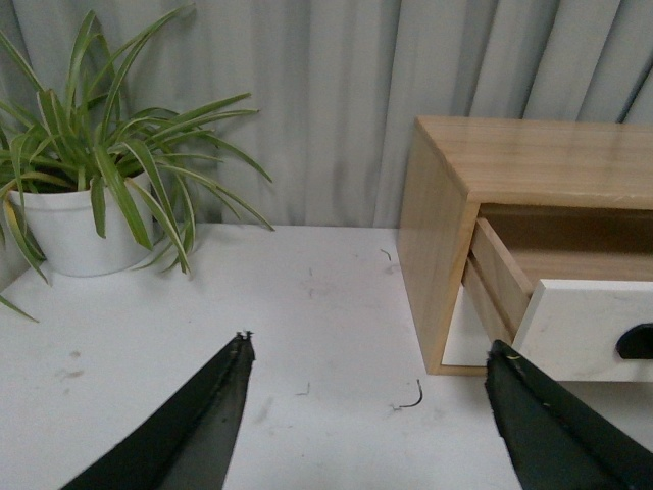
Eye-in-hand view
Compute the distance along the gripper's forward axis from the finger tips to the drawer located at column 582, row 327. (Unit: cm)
about 11.1 centimetres
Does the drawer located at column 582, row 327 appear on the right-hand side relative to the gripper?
yes
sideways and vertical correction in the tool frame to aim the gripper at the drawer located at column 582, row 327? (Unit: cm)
right: 14.7 centimetres, down: 9.3 centimetres
